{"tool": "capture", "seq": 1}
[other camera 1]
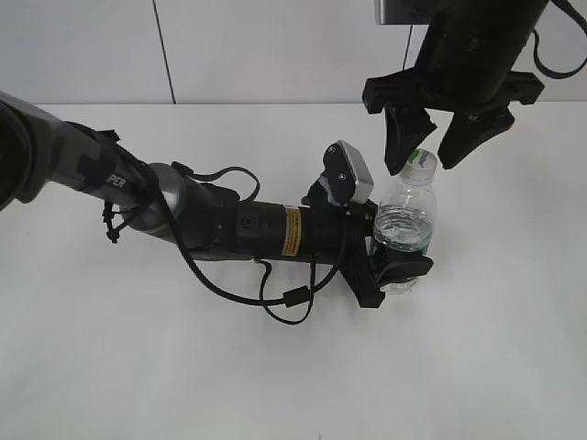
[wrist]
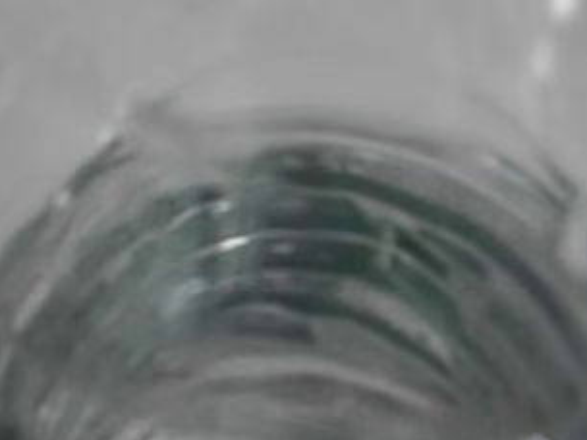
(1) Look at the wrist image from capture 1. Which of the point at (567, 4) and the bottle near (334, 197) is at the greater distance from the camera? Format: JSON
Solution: {"value": "point at (567, 4)"}
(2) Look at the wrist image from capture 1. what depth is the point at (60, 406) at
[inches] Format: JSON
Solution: {"value_in": 4.2}
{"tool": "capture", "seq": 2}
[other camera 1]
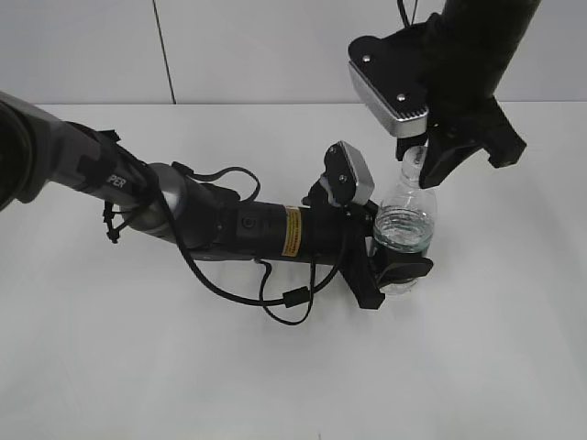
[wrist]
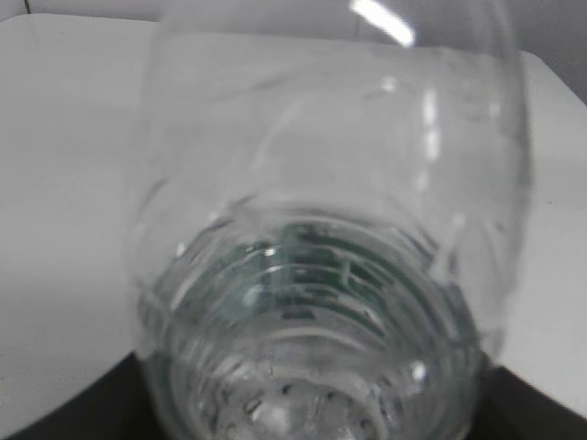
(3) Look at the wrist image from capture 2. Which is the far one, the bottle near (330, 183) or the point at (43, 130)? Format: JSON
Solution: {"value": "point at (43, 130)"}
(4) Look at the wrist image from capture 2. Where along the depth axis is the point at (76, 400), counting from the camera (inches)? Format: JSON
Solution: {"value_in": 3.1}
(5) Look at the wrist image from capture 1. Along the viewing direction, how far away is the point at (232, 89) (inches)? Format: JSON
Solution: {"value_in": 10.7}
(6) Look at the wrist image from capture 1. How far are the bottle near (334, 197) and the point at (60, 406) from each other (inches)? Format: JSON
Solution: {"value_in": 4.4}
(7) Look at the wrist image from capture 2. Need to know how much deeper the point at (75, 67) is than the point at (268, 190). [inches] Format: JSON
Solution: {"value_in": 6.2}
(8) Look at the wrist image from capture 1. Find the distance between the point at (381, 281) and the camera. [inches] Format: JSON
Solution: {"value_in": 7.4}
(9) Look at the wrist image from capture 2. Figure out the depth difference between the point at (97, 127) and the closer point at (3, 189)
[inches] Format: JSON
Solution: {"value_in": 2.8}
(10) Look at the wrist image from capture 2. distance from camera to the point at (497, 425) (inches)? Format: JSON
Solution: {"value_in": 2.7}
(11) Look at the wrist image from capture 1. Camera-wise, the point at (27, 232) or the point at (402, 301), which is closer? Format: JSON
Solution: {"value": "point at (402, 301)"}
